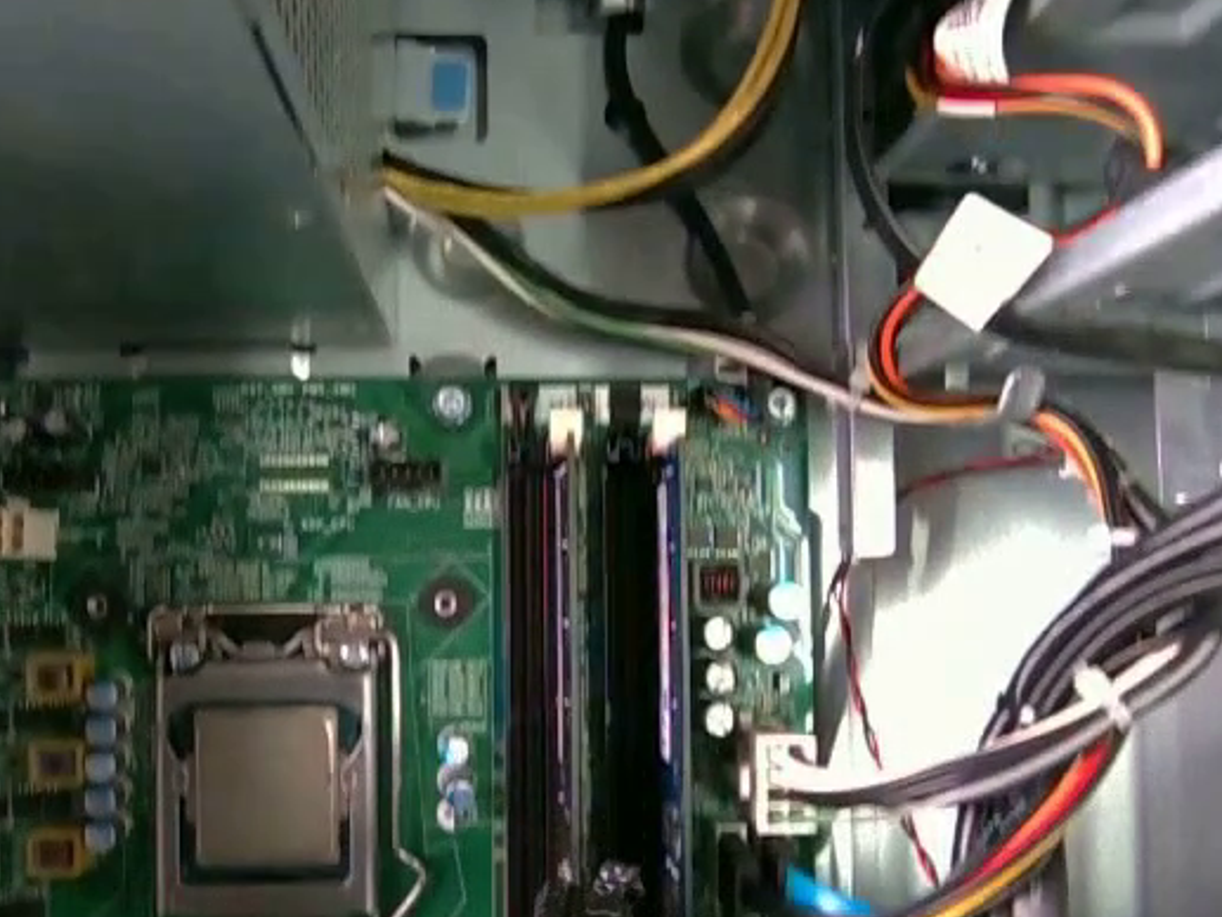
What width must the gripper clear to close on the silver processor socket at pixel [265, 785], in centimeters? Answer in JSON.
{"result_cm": 3.1}
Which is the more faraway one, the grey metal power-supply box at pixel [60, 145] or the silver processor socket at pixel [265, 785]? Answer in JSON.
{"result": "silver processor socket"}
